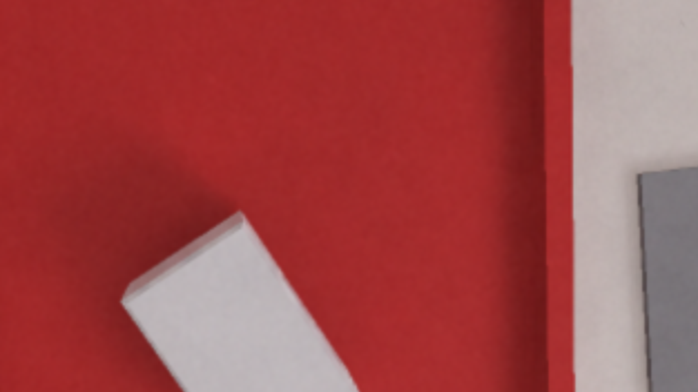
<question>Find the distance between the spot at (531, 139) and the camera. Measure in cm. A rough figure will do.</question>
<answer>~23cm</answer>
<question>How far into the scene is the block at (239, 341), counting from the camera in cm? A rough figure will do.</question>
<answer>~19cm</answer>
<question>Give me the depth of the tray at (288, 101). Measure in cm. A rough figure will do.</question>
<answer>~21cm</answer>
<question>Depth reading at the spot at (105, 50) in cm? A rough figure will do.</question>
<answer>~20cm</answer>
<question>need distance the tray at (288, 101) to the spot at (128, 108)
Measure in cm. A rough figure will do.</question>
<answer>~4cm</answer>
